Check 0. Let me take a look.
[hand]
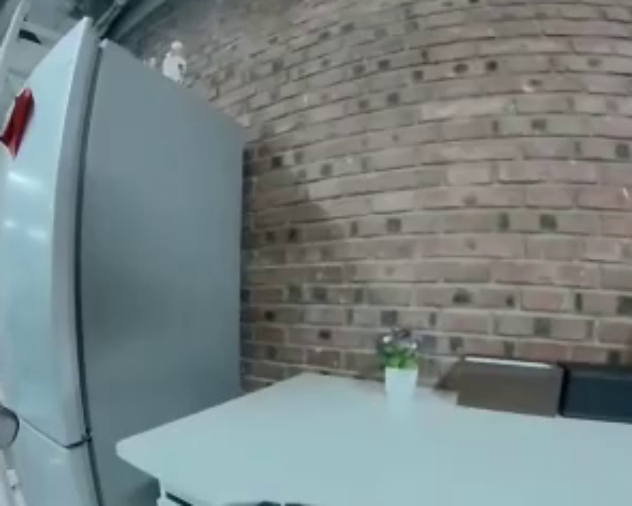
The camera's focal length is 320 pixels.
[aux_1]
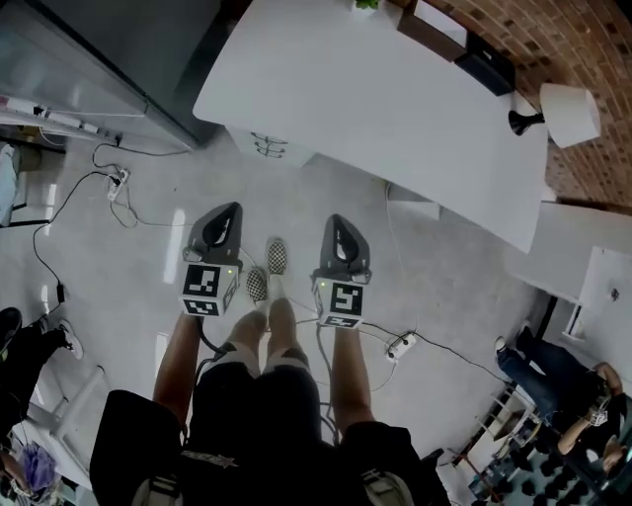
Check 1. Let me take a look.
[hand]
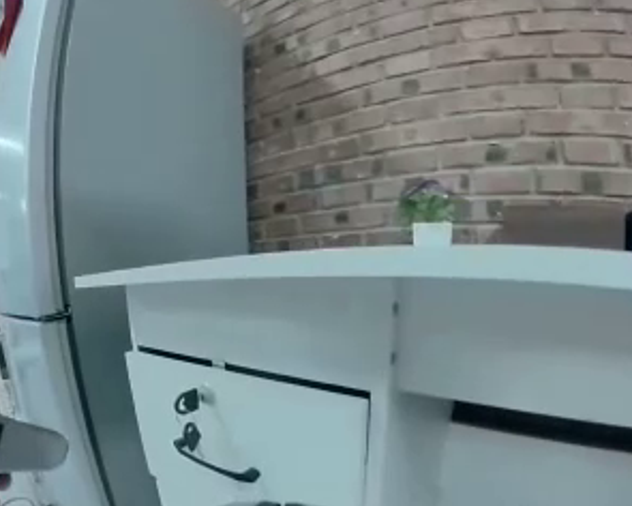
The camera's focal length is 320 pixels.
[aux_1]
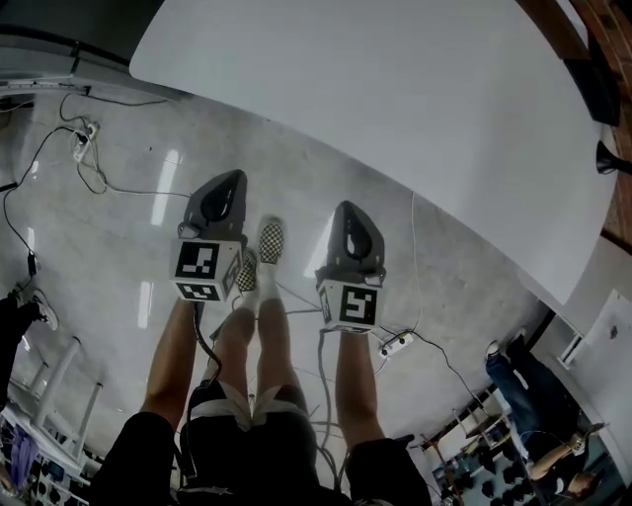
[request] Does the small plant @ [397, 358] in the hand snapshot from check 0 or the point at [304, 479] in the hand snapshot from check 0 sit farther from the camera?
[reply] The small plant @ [397, 358] in the hand snapshot from check 0.
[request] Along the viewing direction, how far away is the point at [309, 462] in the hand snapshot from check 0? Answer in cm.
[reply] 34.4 centimetres.
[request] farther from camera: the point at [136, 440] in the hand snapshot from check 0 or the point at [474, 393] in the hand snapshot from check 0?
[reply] The point at [474, 393] in the hand snapshot from check 0.
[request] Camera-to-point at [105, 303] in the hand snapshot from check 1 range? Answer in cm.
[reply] 50.9 centimetres.
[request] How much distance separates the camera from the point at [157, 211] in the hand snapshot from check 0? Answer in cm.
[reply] 67.9 centimetres.
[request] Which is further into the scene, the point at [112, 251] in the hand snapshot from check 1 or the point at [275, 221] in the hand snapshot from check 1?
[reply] The point at [275, 221] in the hand snapshot from check 1.
